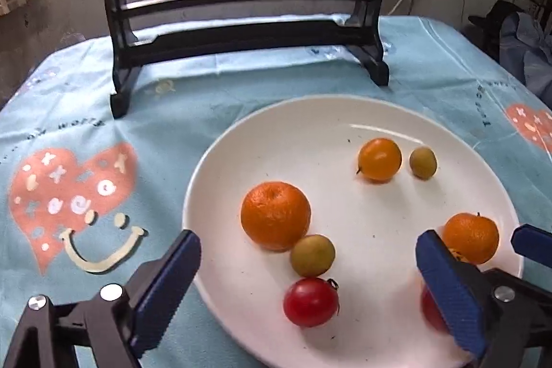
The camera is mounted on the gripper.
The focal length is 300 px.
1. In the photo, is the yellow-green round fruit @ (312, 255) right or left of the white plate @ (221, 183)?
right
2. Vertically in the image, from the red tomato @ (310, 301) to the small orange fruit @ (380, 159): up or down?
up
3. Using the white plate @ (221, 183) as the baseline, is the red tomato @ (310, 301) closer to the camera or farther from it?
closer
4. Someone wants to drag the white plate @ (221, 183) to the small orange fruit @ (380, 159). Do they drag it right or left in the picture?
right
5. To place the white plate @ (221, 183) at the yellow-green round fruit @ (312, 255), would a person move it down or up in the picture?
down
6. compared to the small orange fruit @ (380, 159), is the red tomato @ (310, 301) closer to or farther from the camera?
closer
7. width of the yellow-green round fruit @ (312, 255) less than 40 mm?
yes
8. To reach the white plate @ (221, 183), does the red tomato @ (310, 301) need to go left or right, judging by the image?
left
